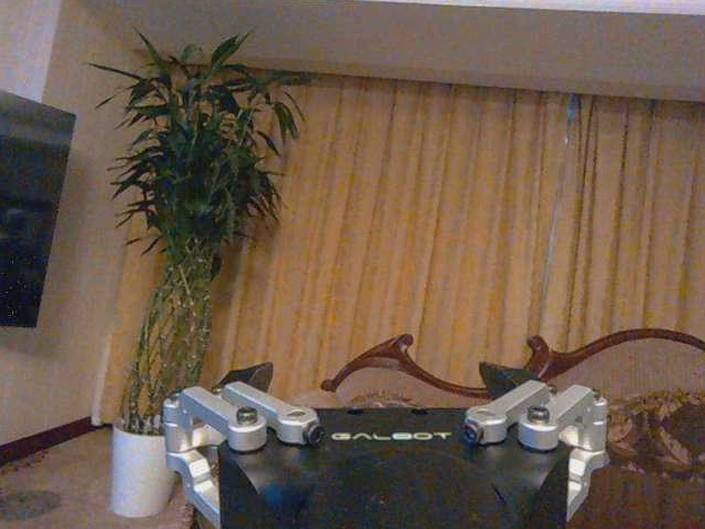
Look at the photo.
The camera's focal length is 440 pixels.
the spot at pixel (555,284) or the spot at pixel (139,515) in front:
The spot at pixel (139,515).
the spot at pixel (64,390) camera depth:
2.4 metres.
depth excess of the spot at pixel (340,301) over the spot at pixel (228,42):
0.7 metres.
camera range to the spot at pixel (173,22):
2.2 metres.
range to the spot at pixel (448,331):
2.4 metres.
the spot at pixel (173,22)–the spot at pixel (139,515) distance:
2.3 metres.
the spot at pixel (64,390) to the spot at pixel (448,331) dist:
2.1 metres.
